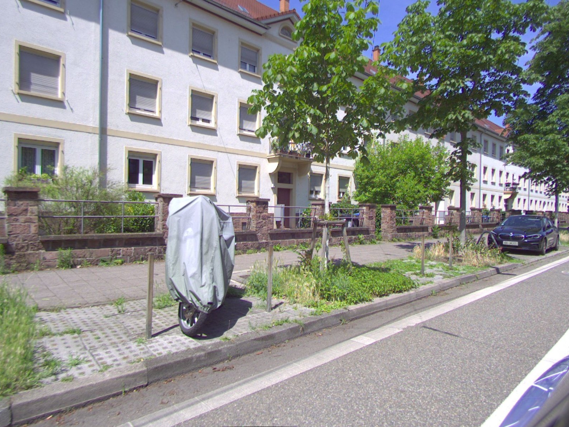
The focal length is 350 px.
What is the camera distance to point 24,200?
21.4 feet

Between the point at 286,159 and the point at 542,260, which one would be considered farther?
the point at 286,159

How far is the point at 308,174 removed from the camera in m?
20.9

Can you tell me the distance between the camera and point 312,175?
21.5 metres

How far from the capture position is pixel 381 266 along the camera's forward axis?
874cm

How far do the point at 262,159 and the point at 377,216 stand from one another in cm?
642

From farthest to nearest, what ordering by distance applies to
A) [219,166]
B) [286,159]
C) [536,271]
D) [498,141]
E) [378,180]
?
[498,141] > [378,180] > [286,159] > [219,166] > [536,271]

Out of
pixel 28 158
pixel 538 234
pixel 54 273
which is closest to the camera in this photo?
pixel 54 273

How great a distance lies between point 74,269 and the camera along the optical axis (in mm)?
6644

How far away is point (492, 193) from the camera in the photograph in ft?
140

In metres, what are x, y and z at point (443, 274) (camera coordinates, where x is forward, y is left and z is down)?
(8.22, -3.55, 1.31)

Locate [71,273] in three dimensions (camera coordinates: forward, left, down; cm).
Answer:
(639, 402, 109)

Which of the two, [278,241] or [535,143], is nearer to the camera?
[278,241]

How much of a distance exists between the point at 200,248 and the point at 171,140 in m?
12.1

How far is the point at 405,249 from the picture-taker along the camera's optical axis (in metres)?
12.5

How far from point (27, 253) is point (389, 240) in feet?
43.5

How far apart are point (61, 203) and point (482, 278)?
32.1 feet

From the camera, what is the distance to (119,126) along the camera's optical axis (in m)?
13.3

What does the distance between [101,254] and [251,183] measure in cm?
1124

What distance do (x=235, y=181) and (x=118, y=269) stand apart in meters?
10.7

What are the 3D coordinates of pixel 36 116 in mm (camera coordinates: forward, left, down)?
(11416, 8430, -3194)

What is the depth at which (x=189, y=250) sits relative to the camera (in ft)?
12.9

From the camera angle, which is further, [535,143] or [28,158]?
[535,143]
